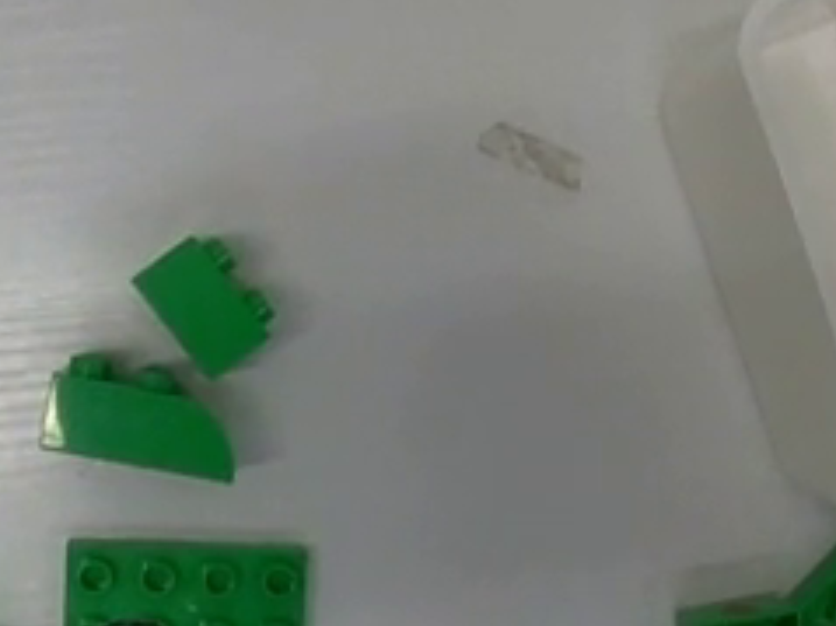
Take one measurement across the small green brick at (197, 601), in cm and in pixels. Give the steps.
Actual size ≈ 6.2 cm
Edges: (69, 595), (306, 607)
Apparent size = √((306 − 69)² + (607 − 595)²) = 237 px
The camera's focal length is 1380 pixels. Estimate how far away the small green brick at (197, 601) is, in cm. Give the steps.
Depth = focal length × actual size ÷ apparent size = 1380 × 6.2 ÷ 237 = 36.1 cm
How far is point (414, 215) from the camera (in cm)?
37.7
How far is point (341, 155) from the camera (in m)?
0.371
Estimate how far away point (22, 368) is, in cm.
35.8
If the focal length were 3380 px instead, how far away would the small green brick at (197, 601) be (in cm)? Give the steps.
Depth = focal length × actual size ÷ apparent size = 3380 × 6.2 ÷ 237 = 88.4 cm
